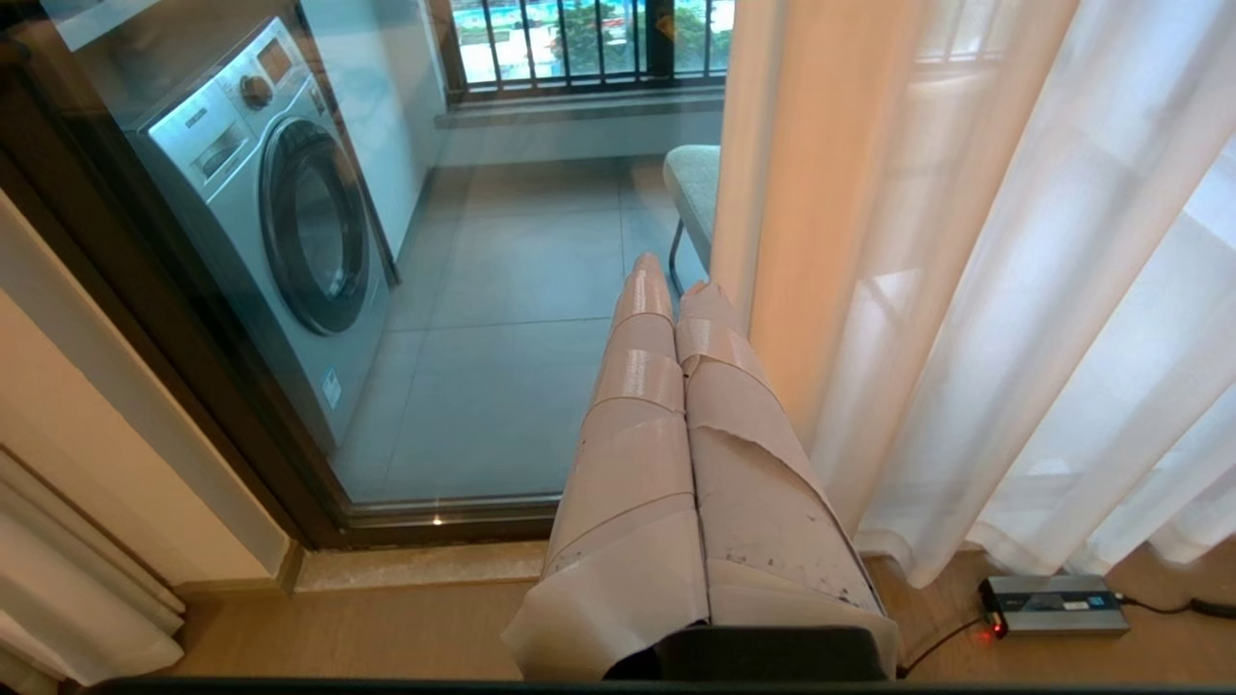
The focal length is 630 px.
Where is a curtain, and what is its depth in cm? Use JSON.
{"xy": [869, 242], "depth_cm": 66.0}
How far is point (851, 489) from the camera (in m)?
0.954
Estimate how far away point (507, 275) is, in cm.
88.2
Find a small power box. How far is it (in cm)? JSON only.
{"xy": [1053, 603], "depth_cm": 116.7}
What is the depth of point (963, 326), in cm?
81.5
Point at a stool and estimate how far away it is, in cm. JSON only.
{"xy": [694, 183], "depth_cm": 77.4}
